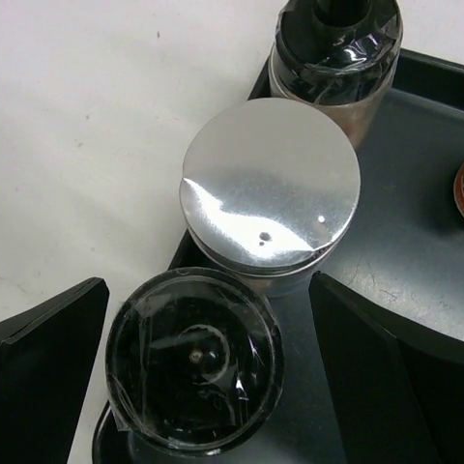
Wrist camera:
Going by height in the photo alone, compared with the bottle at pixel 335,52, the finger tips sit lower.
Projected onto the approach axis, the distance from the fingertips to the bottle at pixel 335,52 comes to 8.8 cm.
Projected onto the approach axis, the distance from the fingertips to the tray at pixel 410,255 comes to 6.8 cm.
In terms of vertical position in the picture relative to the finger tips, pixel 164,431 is further down.
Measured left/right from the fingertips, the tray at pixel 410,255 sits 13.1 cm to the right.
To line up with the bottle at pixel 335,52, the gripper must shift right.
